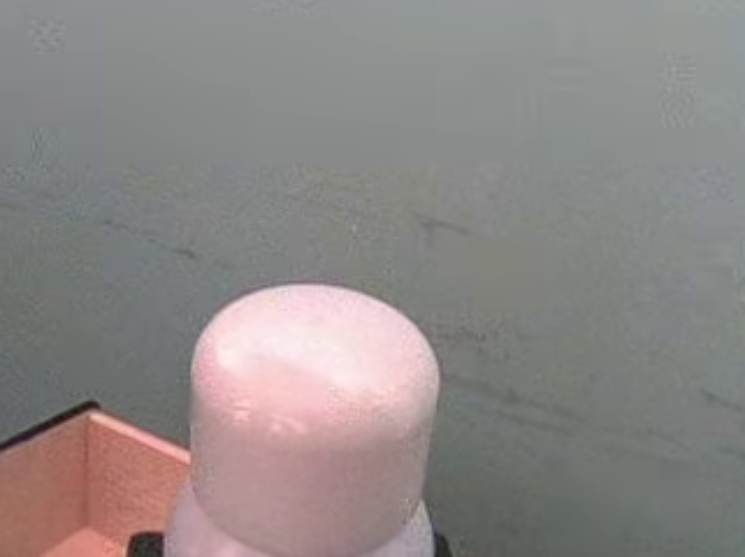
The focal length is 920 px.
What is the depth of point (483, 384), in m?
0.350
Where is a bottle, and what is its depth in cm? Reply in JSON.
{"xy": [300, 530], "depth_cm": 11.9}
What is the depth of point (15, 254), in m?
0.508
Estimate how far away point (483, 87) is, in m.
0.321
